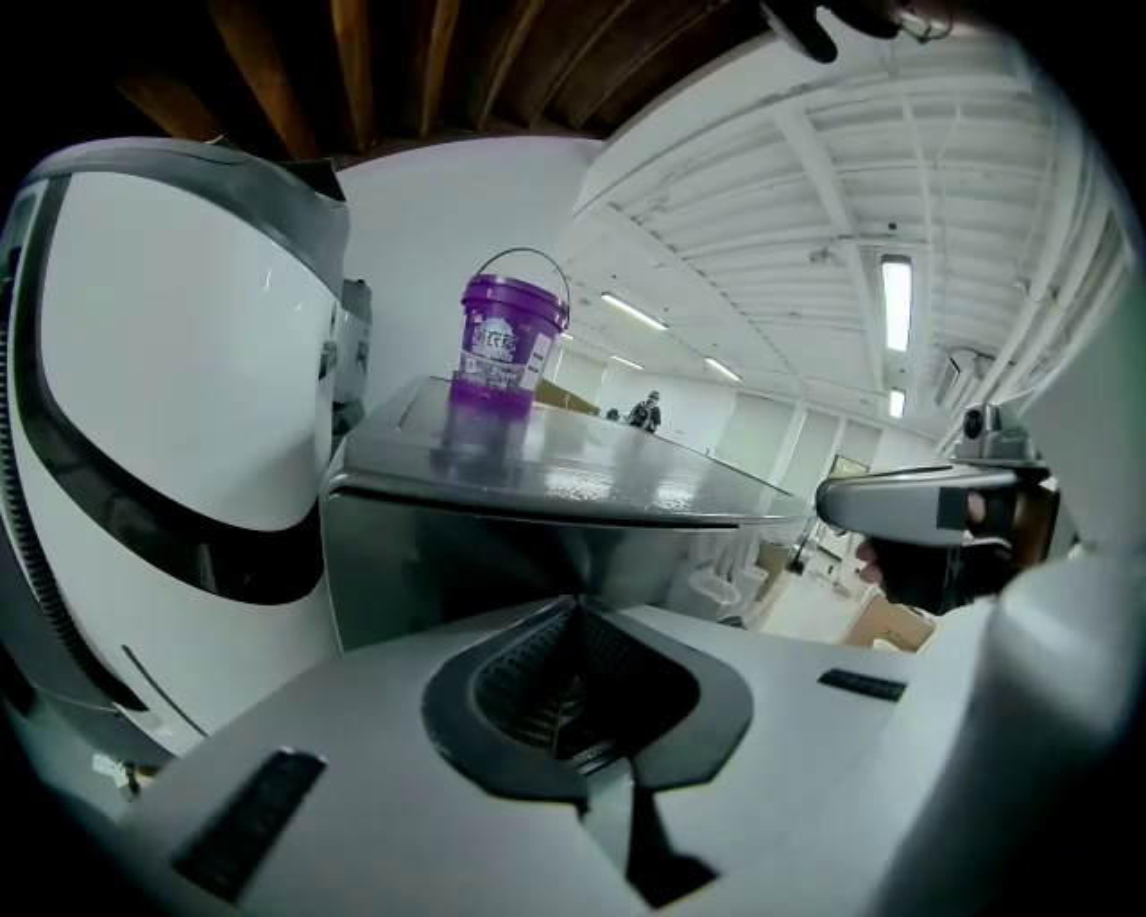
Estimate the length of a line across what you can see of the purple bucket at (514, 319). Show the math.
Actual span ≈ 12.7 cm
Opposite edges: (465, 323), (545, 360)
Apparent span = √((545 - 465)² + (360 - 323)²) = 88 px
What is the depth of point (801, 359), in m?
3.16
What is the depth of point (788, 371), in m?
3.68
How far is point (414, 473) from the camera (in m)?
0.08
